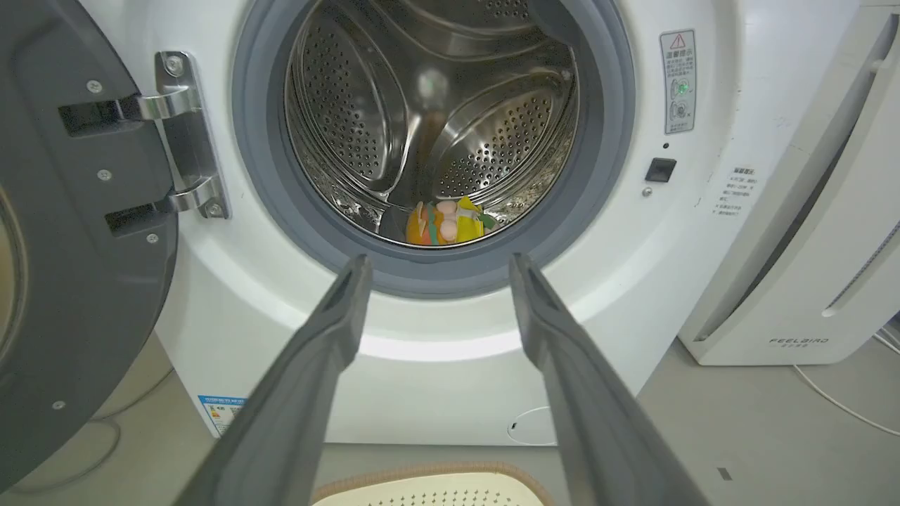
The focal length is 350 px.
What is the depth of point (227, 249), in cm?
34.9
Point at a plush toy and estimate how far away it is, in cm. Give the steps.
Location: (448, 222)
Opposite edges: (407, 226), (491, 217)
Size in the image = sqrt((491 - 407)^2 + (226 - 217)^2) = 84 px
Actual size: about 14.3 cm
Distance = focal length * actual size / size in the image = 350 * 14.3 / 84 = 59.6 cm
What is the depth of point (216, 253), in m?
0.345
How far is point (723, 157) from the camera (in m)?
0.289
